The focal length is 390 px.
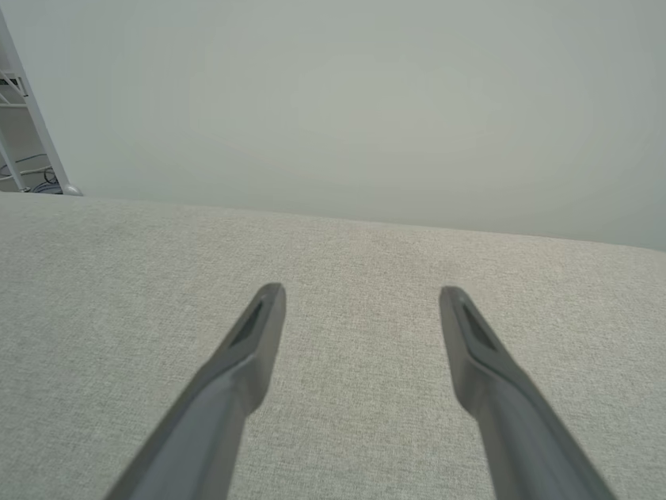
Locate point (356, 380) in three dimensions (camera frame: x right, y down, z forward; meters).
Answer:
(0.016, 0.089, 0.262)

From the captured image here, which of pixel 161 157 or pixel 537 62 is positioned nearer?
pixel 537 62

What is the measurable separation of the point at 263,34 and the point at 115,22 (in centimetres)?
24.4

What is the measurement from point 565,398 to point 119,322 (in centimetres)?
33.2

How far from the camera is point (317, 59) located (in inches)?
22.76

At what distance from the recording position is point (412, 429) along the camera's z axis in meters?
0.233

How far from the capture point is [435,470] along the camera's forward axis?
21.3 centimetres

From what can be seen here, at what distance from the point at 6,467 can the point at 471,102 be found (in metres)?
0.623

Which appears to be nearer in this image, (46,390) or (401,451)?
(401,451)

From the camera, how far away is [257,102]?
0.635 metres

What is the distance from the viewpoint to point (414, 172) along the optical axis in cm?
64.2

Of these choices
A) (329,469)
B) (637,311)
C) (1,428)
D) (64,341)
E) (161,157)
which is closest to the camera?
(329,469)

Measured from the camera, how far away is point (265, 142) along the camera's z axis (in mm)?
672

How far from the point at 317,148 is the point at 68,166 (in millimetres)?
534

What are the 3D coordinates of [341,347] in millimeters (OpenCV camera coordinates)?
(6, 72, 286)

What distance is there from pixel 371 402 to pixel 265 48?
537 mm

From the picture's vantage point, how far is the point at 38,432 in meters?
0.234

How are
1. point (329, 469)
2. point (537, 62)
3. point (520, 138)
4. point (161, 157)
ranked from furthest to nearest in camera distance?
point (161, 157), point (520, 138), point (537, 62), point (329, 469)

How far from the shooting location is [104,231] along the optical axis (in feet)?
1.403

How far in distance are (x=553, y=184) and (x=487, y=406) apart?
0.634 m

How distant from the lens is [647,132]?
53.3cm

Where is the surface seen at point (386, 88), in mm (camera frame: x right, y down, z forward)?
(79, -241, 580)

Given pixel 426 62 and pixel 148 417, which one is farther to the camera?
pixel 426 62
